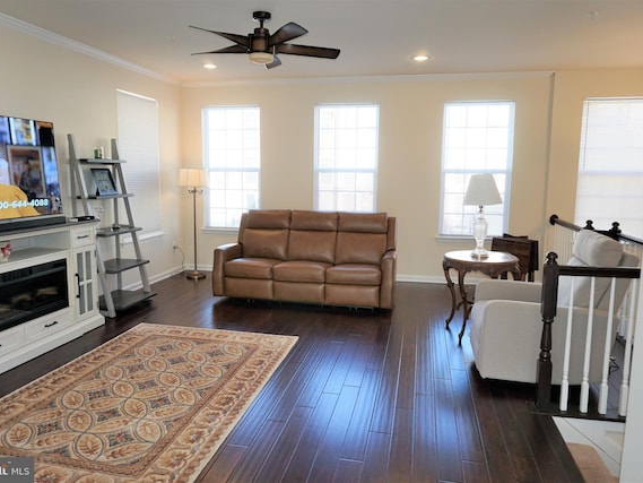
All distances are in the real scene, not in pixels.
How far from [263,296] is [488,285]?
7.80 ft

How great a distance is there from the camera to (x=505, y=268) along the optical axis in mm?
3932

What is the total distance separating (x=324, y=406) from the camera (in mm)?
2899

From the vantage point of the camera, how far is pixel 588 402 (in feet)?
9.74

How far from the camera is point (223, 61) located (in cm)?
534

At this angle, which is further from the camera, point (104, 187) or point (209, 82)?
point (209, 82)

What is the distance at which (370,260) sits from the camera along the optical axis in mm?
5255

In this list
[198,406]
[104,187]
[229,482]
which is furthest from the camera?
[104,187]

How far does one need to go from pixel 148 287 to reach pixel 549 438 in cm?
427

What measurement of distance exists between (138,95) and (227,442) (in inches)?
182

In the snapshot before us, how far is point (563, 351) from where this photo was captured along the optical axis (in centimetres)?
305

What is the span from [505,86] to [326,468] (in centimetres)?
516

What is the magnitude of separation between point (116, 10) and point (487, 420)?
400 centimetres

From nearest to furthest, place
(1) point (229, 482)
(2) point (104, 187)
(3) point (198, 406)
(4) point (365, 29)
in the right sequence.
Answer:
(1) point (229, 482) < (3) point (198, 406) < (4) point (365, 29) < (2) point (104, 187)

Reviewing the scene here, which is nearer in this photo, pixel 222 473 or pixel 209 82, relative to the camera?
pixel 222 473

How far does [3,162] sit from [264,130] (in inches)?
138

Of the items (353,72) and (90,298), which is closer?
(90,298)

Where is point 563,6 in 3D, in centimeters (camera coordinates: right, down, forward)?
(181, -176, 347)

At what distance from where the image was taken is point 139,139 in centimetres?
575

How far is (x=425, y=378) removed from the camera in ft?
10.9

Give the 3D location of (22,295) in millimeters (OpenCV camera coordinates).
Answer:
(-2312, 419, 3552)

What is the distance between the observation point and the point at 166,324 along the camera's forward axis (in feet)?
14.5

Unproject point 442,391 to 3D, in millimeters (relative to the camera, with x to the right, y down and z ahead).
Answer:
(813, 1011, 3120)
